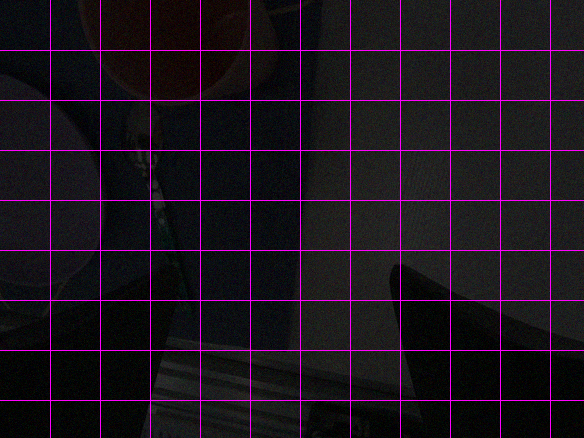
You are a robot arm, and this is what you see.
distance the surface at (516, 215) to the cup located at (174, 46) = 29.4 cm
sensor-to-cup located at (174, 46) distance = 24.2 cm
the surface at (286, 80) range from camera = 28.3 cm
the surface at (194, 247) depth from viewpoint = 34.2 cm
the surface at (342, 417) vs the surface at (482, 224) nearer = The surface at (482, 224)
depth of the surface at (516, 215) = 29.3 cm
